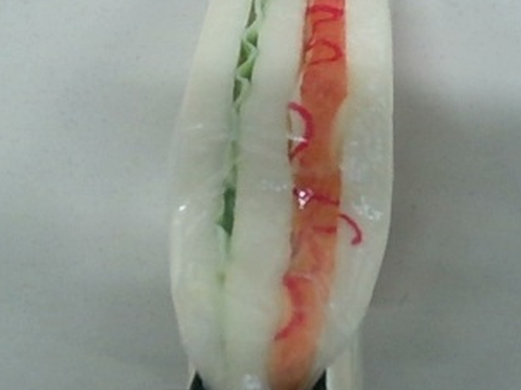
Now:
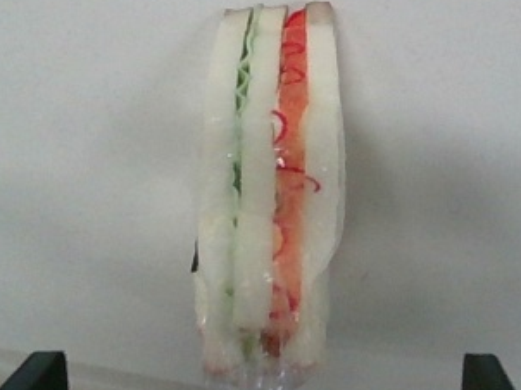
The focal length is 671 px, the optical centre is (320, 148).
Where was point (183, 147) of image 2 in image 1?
[160, 149]
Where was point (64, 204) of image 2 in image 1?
[15, 231]
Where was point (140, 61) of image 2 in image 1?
[94, 40]
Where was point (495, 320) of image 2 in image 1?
out of view
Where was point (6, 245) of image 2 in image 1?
out of view
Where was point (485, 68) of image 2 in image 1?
out of view
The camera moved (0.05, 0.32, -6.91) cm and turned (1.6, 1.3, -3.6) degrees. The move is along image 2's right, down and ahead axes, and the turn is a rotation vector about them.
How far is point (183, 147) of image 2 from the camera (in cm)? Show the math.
Match in image 1: (160, 149)
Lens distortion: small
Corrected for the turn = (160, 149) rotated by (-1.6, -1.3, 3.6) degrees = (143, 157)
Shift in x = 143 - 183 = -40 px
Pixels from centre = 143 - 320 = -177 px
Depth = (focal length × move right - pixels from centre × move ahead) / shift = (671 × 0.05 - (-177) × (-6.91)) / (-40) = (33.55 - 1223.07) / (-40) = -1189.52 / (-40) = 29.7 cm
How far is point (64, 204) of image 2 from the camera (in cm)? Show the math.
Match in image 1: (15, 231)
Lens distortion: small
Corrected for the turn = (15, 231) rotated by (-1.6, -1.3, 3.6) degrees = (-10, 231)
Shift in x = -10 - 64 = -74 px
Pixels from centre = -10 - 320 = -330 px
Depth = (focal length × move right - pixels from centre × move ahead) / shift = (671 × 0.05 - (-330) × (-6.91)) / (-74) = (33.55 - 2280.3) / (-74) = -2246.75 / (-74) = 30.4 cm
